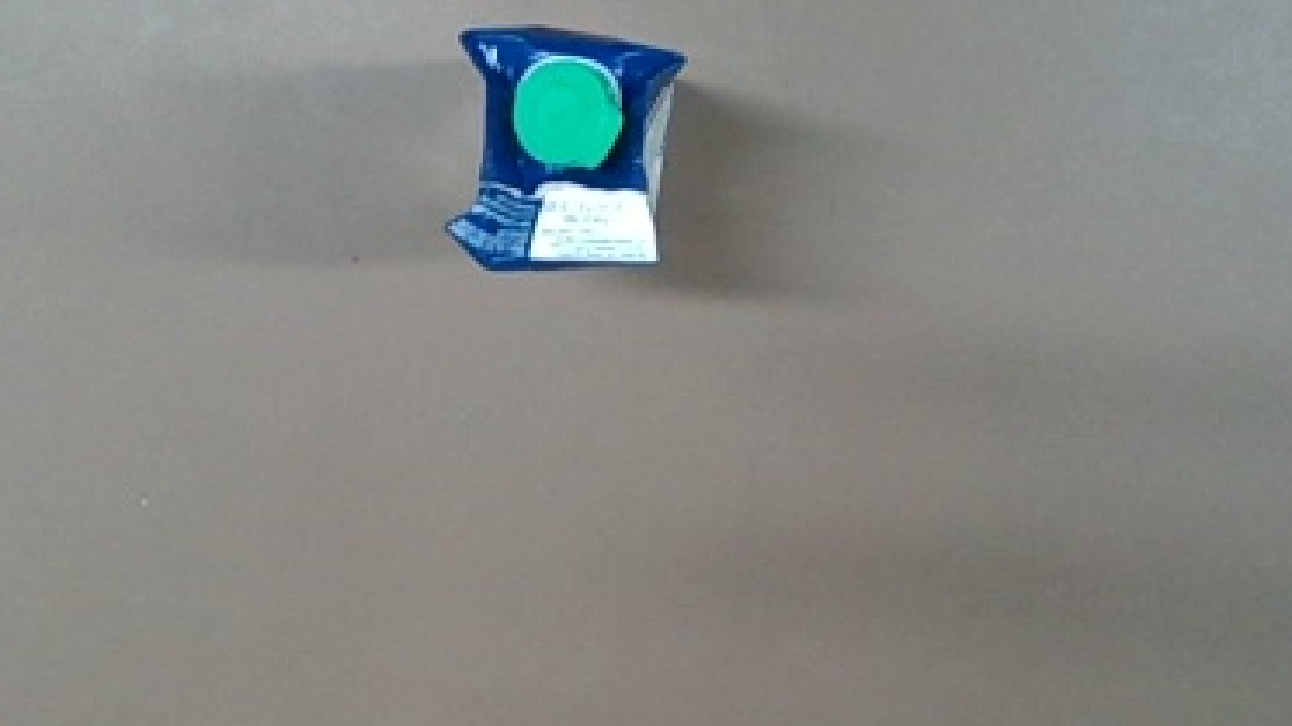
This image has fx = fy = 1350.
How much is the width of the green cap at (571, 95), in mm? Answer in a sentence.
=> The green cap at (571, 95) is roughly 31 mm across.
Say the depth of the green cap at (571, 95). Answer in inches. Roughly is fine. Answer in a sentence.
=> The estimated depth of the green cap at (571, 95) from the camera is 15 in.
